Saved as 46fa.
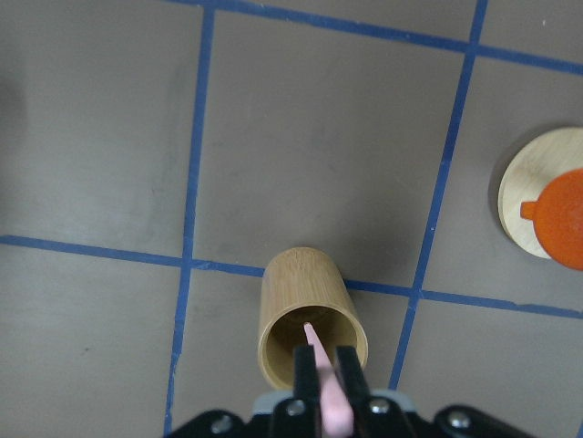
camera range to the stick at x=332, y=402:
12.3 centimetres
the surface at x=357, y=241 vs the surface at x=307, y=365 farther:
the surface at x=357, y=241
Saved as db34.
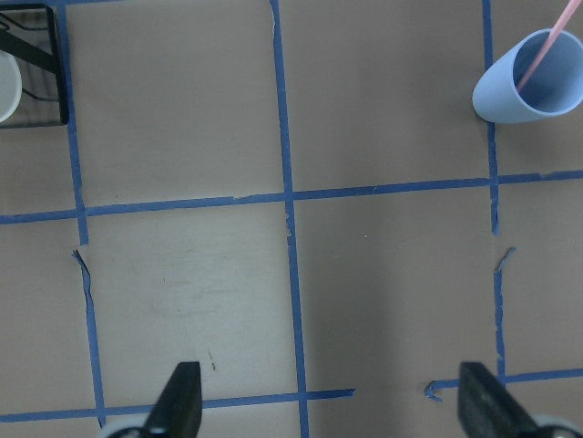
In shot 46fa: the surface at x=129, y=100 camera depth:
39.7 centimetres
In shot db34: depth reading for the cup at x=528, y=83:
46.4 centimetres
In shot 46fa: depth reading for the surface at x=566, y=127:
41.6 centimetres
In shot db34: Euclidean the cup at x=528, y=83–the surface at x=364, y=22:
19.4 centimetres
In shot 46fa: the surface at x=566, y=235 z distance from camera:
34.9 centimetres
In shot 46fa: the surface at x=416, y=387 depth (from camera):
47.5 centimetres
